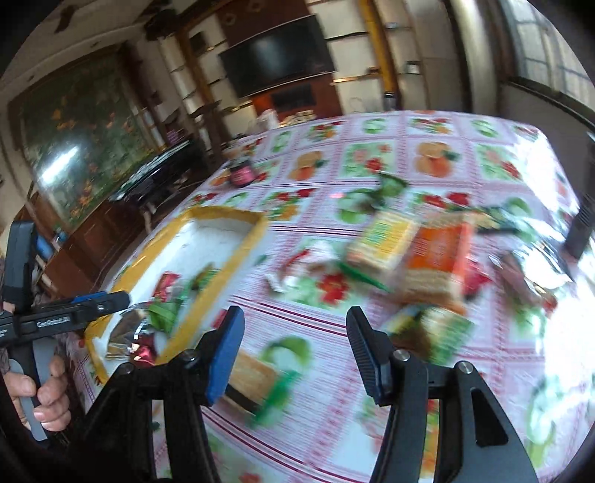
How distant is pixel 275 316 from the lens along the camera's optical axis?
21.5cm

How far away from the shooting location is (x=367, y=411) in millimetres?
129

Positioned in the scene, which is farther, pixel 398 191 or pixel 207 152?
pixel 207 152

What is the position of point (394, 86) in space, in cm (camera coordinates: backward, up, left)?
(-156.0, 151.6, -91.6)

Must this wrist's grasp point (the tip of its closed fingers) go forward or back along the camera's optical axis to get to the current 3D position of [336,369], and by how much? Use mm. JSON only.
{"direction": "forward", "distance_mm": 32}

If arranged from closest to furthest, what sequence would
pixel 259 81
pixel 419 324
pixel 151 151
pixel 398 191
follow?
pixel 419 324
pixel 398 191
pixel 259 81
pixel 151 151

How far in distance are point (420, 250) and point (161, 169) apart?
186.4 cm

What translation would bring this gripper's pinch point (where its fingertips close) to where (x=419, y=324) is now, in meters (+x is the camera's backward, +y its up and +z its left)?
(-0.008, -0.015, -0.086)

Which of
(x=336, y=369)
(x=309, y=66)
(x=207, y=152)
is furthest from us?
(x=309, y=66)

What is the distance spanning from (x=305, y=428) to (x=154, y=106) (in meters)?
3.89

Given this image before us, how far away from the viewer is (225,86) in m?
2.17

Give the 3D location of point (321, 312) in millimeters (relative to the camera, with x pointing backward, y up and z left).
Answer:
(-204, -56, -25)

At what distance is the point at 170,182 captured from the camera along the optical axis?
5.292ft

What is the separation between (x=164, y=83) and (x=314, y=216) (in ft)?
11.82

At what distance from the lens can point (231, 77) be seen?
1.99 metres

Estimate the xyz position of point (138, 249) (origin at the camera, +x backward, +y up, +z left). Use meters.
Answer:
(-0.420, 0.005, 0.343)

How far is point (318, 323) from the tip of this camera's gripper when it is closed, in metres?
0.08

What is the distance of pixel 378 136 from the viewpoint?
14.75 inches

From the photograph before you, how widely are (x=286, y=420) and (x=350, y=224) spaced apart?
0.23 meters

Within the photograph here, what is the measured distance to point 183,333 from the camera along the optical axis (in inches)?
7.53

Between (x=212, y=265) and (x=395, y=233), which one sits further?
(x=212, y=265)

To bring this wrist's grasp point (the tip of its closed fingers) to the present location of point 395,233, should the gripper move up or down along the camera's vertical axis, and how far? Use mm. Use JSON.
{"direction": "up", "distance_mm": 54}

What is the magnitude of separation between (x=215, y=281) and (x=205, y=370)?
6.32 inches

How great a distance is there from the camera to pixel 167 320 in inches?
8.85

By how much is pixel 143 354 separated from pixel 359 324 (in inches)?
9.14

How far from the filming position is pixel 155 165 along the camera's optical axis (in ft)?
4.95

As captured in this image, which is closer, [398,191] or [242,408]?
[242,408]
